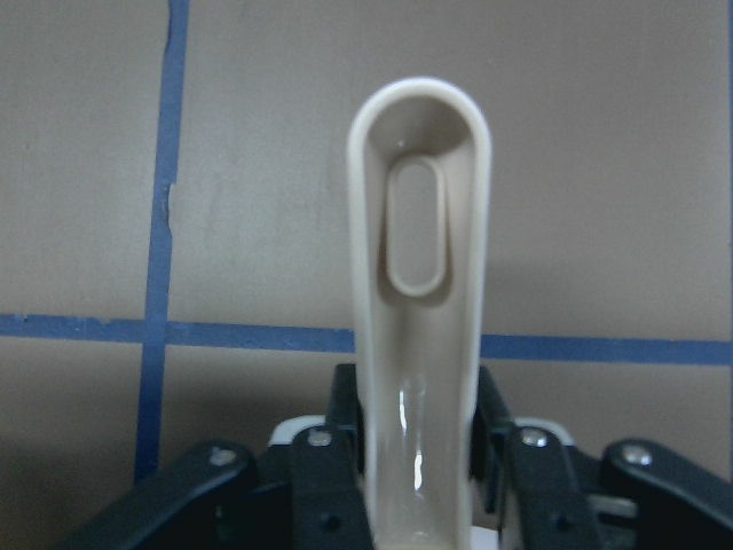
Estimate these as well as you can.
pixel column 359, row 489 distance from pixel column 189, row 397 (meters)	0.151
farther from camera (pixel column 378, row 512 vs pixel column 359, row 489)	pixel column 378, row 512
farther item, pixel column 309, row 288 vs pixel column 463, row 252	pixel column 309, row 288
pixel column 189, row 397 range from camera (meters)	0.220
